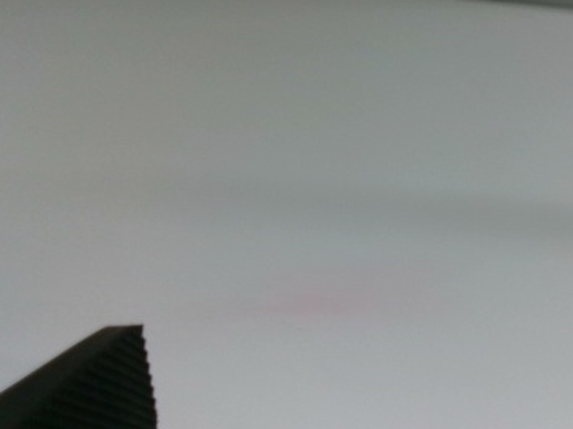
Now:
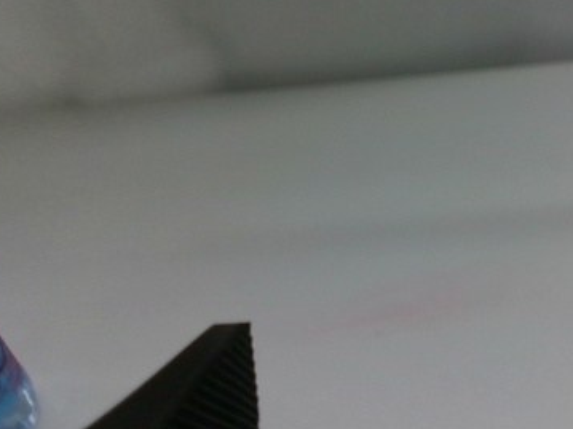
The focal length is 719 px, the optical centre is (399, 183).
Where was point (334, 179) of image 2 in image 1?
[262, 114]
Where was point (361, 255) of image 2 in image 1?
[286, 225]
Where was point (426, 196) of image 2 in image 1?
[360, 159]
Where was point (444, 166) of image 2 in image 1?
[382, 120]
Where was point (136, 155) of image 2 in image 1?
[33, 31]
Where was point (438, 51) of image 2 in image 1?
out of view
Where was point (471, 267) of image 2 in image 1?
[397, 260]
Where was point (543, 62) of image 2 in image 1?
out of view
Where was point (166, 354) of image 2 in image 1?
[72, 322]
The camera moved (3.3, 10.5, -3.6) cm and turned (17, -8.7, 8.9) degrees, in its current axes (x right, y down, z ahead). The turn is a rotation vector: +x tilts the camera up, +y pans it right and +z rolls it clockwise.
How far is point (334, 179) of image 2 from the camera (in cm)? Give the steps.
Same point in image 1: (262, 114)
Lens distortion: small
With the camera's turn undone = (262, 114) rotated by (-17, 8.7, -8.9) degrees = (379, 342)
Parallax in y = 342 - 179 = 163 px
Pixels from centre = 342 - 183 = 159 px
Depth = (focal length · move down - pixels from centre · move ahead) / parallax = (719 · 10.5 - 159 · (-3.6)) / 163 = (7549.5 - (-572.4)) / 163 = 8121.9 / 163 = 49.8 cm
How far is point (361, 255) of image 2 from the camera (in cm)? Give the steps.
Same point in image 1: (286, 225)
Lens distortion: small
With the camera's turn undone = (286, 225) rotated by (-17, 8.7, -8.9) degrees = (418, 457)
Parallax in y = 457 - 255 = 202 px
Pixels from centre = 457 - 183 = 274 px
Depth = (focal length · move down - pixels from centre · move ahead) / parallax = (719 · 10.5 - 274 · (-3.6)) / 202 = (7549.5 - (-986.4)) / 202 = 8535.9 / 202 = 42.3 cm
